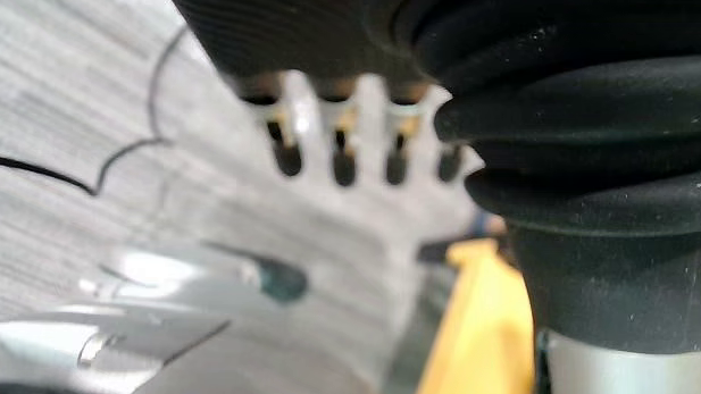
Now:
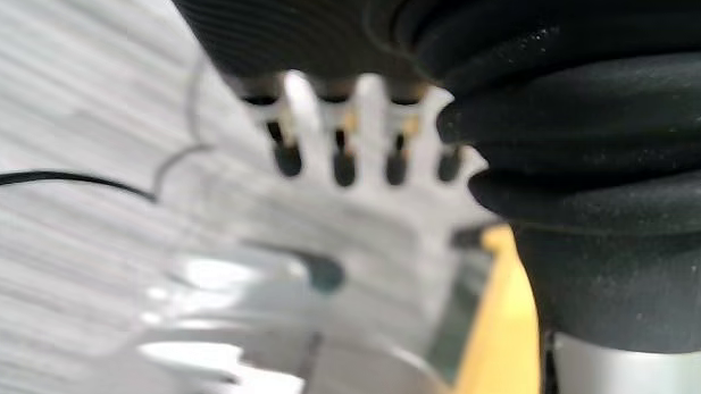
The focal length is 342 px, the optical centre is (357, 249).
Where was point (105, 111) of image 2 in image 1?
[55, 97]
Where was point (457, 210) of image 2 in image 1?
[425, 224]
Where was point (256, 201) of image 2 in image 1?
[217, 202]
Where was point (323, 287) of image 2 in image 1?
[283, 296]
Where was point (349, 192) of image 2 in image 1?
[319, 199]
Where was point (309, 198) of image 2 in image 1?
[274, 202]
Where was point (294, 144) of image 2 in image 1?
on the gripper
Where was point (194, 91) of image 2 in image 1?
[156, 85]
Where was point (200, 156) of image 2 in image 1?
[156, 150]
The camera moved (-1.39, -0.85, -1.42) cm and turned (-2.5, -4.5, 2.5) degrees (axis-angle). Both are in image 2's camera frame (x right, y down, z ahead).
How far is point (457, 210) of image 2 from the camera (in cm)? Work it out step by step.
In image 1: (425, 224)
Lens distortion: small
Without the rotation = (425, 224) rotated by (2.5, 4.5, -2.5) degrees = (452, 205)
Disparity in x = 452 - 457 = -5 px, too small to triangulate
Estimated depth ≈ 65.4 cm
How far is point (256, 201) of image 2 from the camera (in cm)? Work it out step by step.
In image 1: (217, 202)
Lens distortion: small
Without the rotation = (217, 202) rotated by (2.5, 4.5, -2.5) degrees = (244, 194)
Disparity in x = 244 - 256 = -12 px
Pixels from centre = 244 - 357 = -113 px
Depth = (focal length · move right - pixels from centre · move ahead) / disparity = (342 · (-1.39) - (-113) · (-1.42)) / (-12) = (-475.38 - 160.46) / (-12) = -635.84 / (-12) = 53.0 cm
